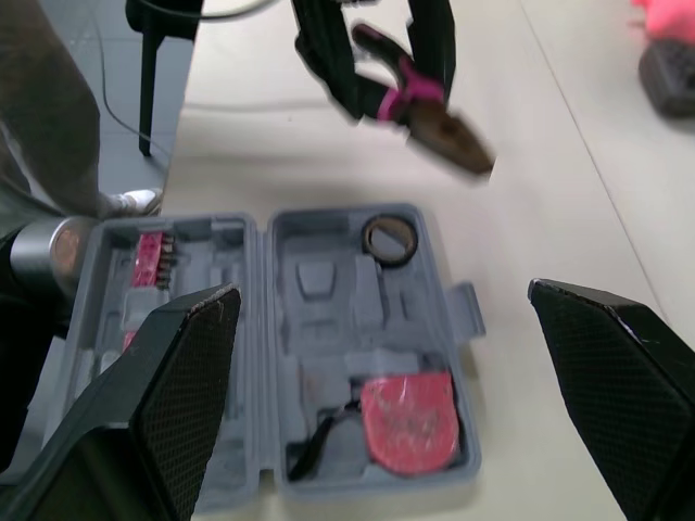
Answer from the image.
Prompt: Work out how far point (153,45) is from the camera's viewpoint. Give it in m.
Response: Looks like 0.939 m.

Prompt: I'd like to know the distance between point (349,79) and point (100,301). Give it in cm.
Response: Looks like 22.7 cm.

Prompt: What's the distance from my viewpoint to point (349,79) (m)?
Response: Looks like 0.205 m.

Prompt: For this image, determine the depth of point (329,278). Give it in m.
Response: Maybe 0.310 m.

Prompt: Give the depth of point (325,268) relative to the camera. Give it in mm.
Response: Point (325,268) sits about 314 mm away.

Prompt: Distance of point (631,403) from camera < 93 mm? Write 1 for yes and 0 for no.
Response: 1

